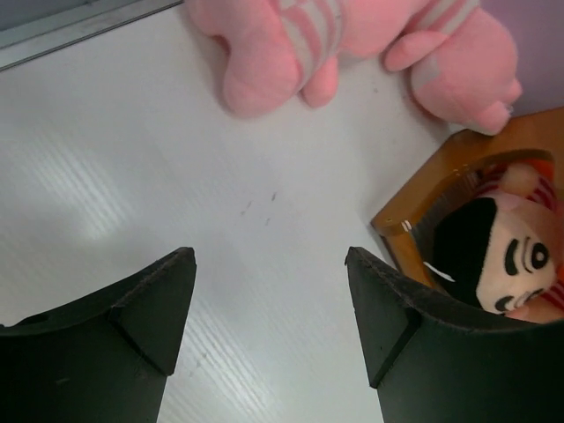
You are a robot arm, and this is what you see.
measured distance the pink toys at column 282, row 45 to the surface at column 398, row 282 - 6.2 in
camera-to-pink toys at column 282, row 45 distance - 7.8 in
the boy doll at column 502, row 256 depth estimate - 10.7 in
foreground pick, the surface at column 496, row 329 vs the surface at column 189, row 90 - the surface at column 496, row 329
depth to the surface at column 456, row 21 - 11.9 in
camera depth of the surface at column 496, row 236 - 10.7 in
